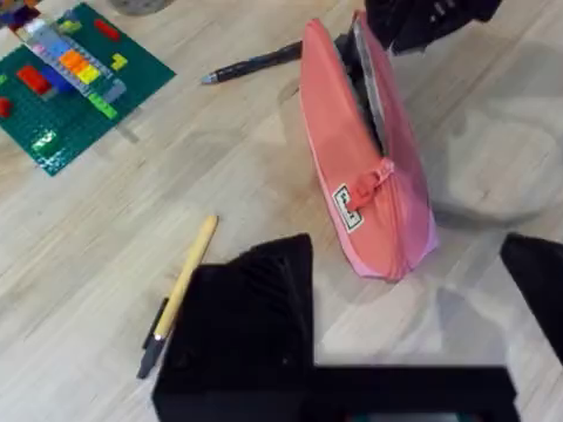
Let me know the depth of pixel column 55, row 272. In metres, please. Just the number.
0.389
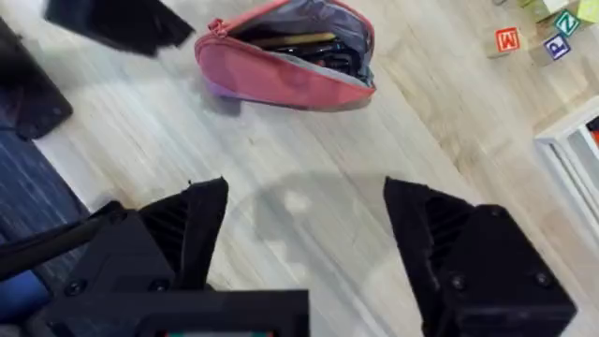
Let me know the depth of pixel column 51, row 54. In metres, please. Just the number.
0.468
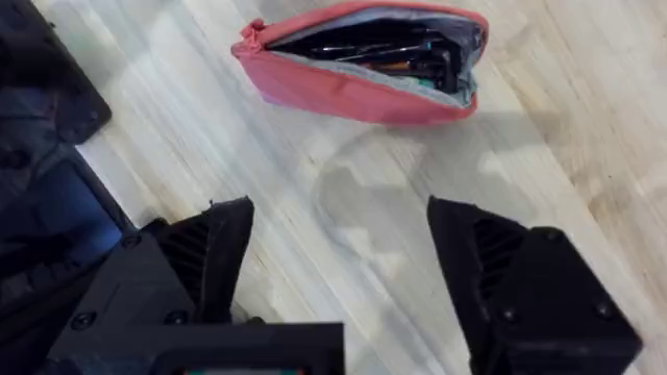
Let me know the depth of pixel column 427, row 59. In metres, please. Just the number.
0.359
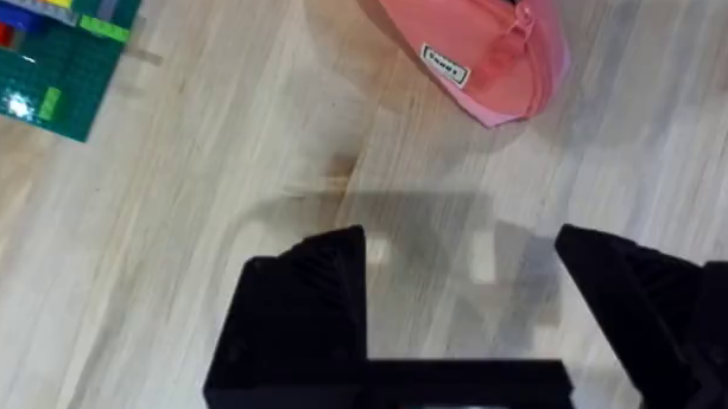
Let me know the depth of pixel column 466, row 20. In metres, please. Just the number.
0.250
